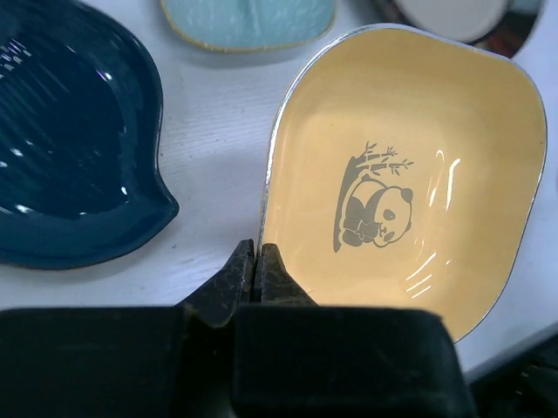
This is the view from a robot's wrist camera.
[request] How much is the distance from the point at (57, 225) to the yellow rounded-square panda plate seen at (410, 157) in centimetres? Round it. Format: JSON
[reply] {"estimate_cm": 22}
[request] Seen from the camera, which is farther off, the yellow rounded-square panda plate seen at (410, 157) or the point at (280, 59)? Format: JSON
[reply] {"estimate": "point at (280, 59)"}
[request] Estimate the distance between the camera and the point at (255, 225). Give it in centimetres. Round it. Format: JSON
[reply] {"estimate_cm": 29}
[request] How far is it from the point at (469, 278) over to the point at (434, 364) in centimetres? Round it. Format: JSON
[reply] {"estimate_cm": 18}
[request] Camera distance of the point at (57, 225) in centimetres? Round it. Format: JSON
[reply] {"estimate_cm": 22}
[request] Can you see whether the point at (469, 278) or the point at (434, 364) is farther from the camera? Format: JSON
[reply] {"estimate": "point at (469, 278)"}
